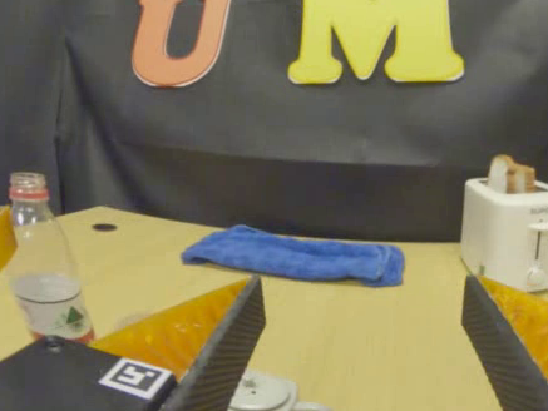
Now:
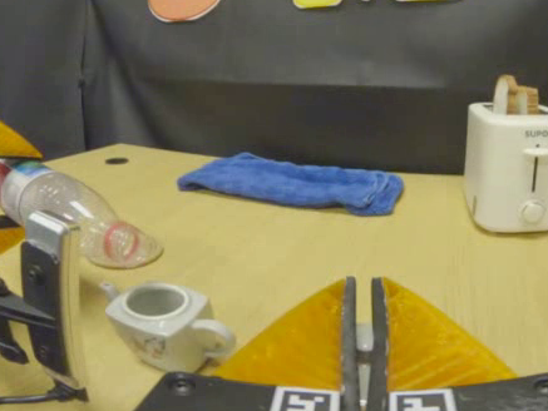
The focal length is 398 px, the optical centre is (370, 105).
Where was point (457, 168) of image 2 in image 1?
[451, 236]
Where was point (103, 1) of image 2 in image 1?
[82, 55]
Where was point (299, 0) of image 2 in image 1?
[294, 75]
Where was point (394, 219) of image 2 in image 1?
[405, 289]
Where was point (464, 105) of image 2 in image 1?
[460, 181]
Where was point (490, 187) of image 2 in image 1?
[497, 257]
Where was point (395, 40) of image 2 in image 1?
[392, 119]
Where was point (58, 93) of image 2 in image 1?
[32, 148]
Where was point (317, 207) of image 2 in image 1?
[329, 281]
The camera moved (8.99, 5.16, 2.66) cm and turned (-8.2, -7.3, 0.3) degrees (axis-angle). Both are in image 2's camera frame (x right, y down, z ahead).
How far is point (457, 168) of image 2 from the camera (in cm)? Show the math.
Match in image 1: (451, 236)
Lens distortion: too large to triangulate
Depth ≈ 69.5 cm
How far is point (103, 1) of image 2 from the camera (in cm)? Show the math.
Match in image 1: (82, 55)
Lens distortion: too large to triangulate
Depth ≈ 93.7 cm
